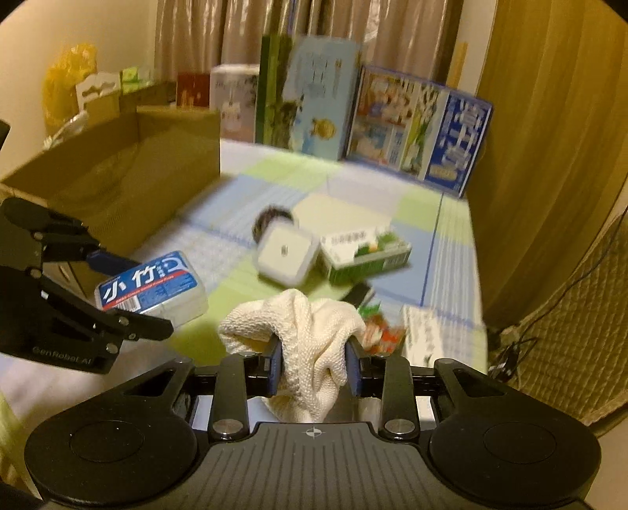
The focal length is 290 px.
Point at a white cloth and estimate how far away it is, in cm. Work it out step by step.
Location: (310, 334)
Edge pixels: (268, 298), (338, 394)
Size in pixels = √((338 − 268)² + (394 − 298)²) = 119 px
Real size ≈ 5.8 cm
Distance = focal length × real size ÷ size in pixels = 290 × 5.8 ÷ 119 = 14.1 cm
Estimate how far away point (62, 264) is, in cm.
23.7
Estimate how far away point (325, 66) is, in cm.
47.6
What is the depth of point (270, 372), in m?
0.097
